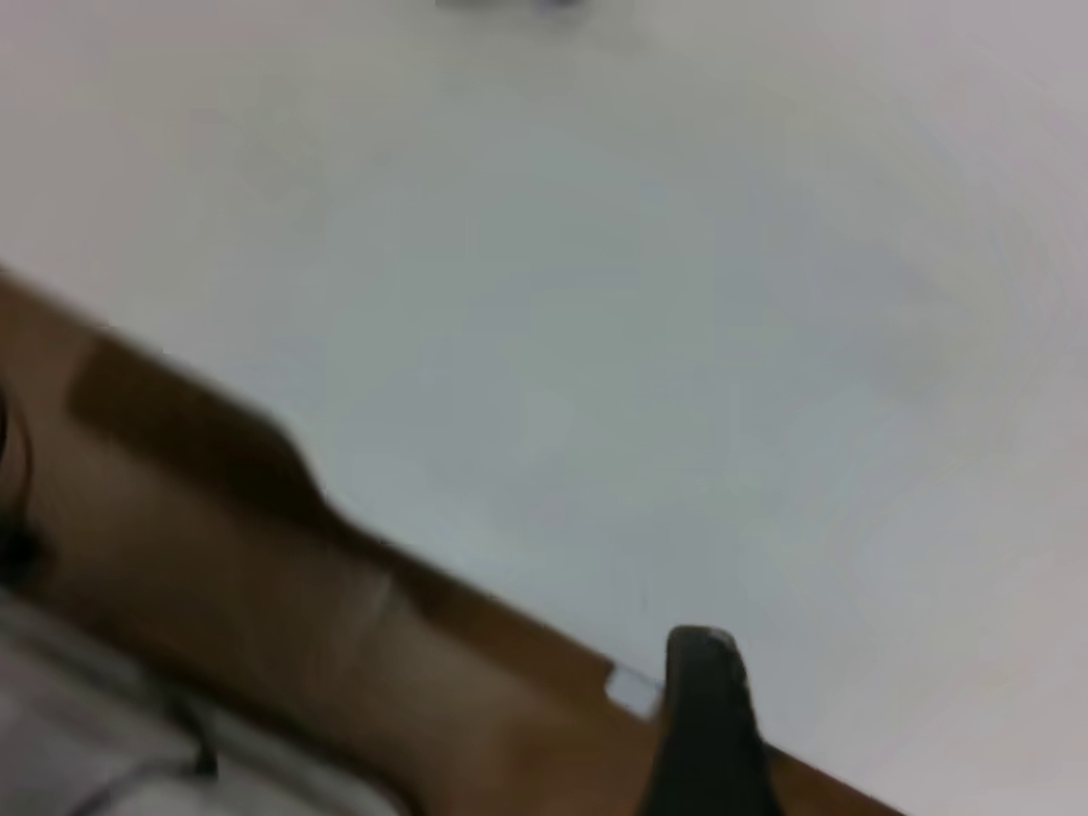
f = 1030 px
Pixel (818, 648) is 0.0 in above the table.
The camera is 19.4 in above the table.
